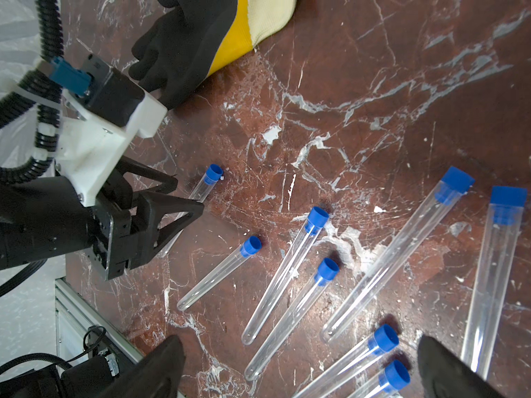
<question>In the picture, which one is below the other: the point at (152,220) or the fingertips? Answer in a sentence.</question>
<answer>In the picture, the fingertips are below the point at (152,220).</answer>
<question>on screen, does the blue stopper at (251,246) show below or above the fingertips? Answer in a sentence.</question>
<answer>In the camera image, the blue stopper at (251,246) is above the fingertips.</answer>
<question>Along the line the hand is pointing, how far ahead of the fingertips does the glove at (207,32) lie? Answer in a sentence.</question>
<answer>The glove at (207,32) is 20.8 centimetres ahead.</answer>
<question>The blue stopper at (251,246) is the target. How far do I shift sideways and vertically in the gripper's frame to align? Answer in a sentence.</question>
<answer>Aligning the claw with the blue stopper at (251,246) in the tool frame takes 4.8 centimetres to the left and 4.5 centimetres down.</answer>
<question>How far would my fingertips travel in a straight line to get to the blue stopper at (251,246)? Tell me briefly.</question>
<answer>My estimate: 14.4 centimetres.</answer>
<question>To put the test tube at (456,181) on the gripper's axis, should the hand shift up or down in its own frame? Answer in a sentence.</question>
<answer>To aim directly at the test tube at (456,181), the end effector must shift, in its own frame, up.</answer>
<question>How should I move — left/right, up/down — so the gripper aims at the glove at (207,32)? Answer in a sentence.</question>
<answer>That's 8.9 centimetres to the left and 12.9 centimetres up.</answer>
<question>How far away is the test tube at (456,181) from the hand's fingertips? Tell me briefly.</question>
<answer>Around 12.6 centimetres, I'd say.</answer>
